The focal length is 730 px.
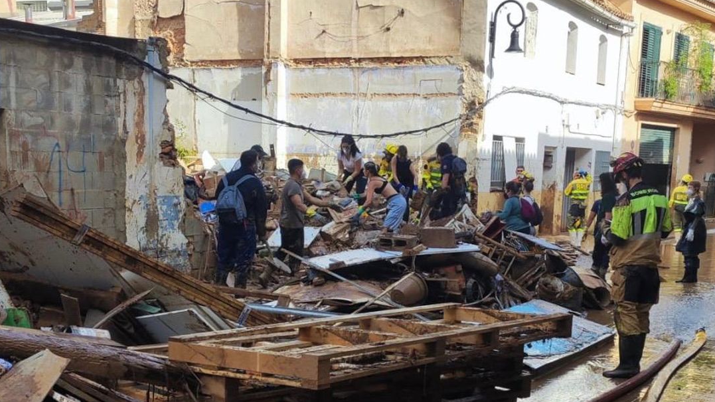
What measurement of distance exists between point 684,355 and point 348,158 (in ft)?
21.6

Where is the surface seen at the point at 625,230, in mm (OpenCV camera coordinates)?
(2388, 264, 6502)

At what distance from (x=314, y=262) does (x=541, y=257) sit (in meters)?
3.37

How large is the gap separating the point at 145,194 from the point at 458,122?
28.0 feet

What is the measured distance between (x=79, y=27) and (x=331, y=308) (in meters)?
15.5

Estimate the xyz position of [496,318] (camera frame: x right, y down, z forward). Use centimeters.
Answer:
(109, 92, 573)

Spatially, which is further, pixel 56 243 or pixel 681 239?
pixel 681 239

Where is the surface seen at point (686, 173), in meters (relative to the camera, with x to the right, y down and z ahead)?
(11.75, -0.98, 26.09)

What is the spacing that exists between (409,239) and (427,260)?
32cm

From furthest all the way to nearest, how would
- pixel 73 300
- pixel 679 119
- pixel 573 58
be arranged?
pixel 679 119
pixel 573 58
pixel 73 300

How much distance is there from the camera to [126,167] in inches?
348

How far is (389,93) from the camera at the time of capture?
1666 centimetres

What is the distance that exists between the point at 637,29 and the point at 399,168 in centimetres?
1398

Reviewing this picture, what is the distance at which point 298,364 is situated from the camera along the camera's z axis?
3737 mm

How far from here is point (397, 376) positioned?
15.8 ft

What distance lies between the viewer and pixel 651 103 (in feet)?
74.3

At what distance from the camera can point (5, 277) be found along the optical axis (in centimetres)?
598

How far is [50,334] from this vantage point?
4.09 meters

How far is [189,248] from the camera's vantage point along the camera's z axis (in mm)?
9795

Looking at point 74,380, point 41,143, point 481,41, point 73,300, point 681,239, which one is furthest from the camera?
point 481,41

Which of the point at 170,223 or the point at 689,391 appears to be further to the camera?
the point at 170,223

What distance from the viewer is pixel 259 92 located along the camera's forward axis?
58.0 ft

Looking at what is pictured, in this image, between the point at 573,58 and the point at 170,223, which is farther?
the point at 573,58
